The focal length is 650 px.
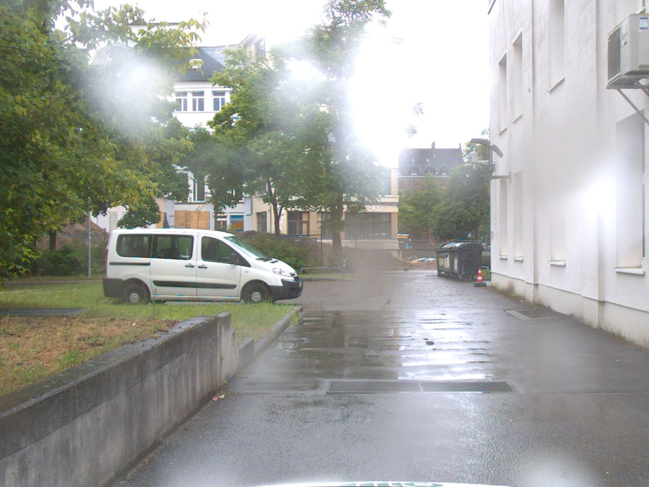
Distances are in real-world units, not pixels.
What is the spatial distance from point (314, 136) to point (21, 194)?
978 inches

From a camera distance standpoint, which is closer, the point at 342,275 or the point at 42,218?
the point at 42,218

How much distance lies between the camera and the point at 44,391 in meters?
3.83

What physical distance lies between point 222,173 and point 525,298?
1984 cm

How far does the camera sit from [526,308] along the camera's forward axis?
574 inches

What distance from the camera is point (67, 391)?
13.4ft

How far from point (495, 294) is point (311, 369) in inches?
444

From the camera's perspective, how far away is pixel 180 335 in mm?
5659

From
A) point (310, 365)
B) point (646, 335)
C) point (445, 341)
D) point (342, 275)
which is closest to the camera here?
point (310, 365)

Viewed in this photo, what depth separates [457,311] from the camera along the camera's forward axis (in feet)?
46.5

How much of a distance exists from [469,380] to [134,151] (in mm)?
6034

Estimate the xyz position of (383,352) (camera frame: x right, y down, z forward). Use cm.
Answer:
(87, 155, 971)

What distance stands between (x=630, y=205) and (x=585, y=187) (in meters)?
1.35

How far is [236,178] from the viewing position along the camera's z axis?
33327 mm

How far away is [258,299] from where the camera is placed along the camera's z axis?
15952mm

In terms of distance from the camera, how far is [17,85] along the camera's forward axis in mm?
5989

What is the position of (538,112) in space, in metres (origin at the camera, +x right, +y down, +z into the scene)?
(5.12, -2.99, 15.45)

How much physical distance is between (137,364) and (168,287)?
11.7 metres

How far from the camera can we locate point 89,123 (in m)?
7.05

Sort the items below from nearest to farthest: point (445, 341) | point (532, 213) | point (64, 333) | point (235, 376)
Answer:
point (64, 333) < point (235, 376) < point (445, 341) < point (532, 213)

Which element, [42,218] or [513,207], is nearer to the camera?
[42,218]

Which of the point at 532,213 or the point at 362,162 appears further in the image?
the point at 362,162

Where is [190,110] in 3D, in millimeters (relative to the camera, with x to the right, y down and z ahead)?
(-13413, -12624, 66031)
